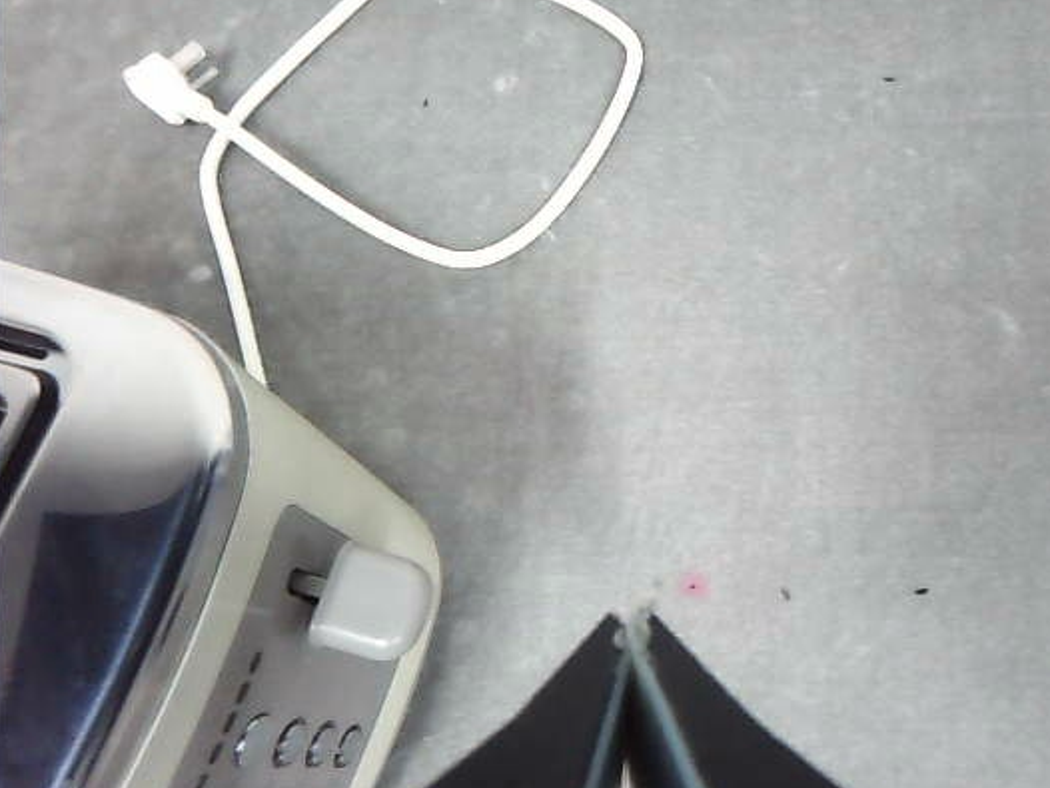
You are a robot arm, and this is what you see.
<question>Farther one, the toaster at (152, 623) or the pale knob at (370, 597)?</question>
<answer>The pale knob is the farther one.</answer>
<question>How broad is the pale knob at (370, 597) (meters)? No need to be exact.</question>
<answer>Around 0.03 meters, I'd say.</answer>
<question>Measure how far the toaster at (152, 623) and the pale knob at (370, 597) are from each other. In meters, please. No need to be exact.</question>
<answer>It's about 0.05 meters.</answer>
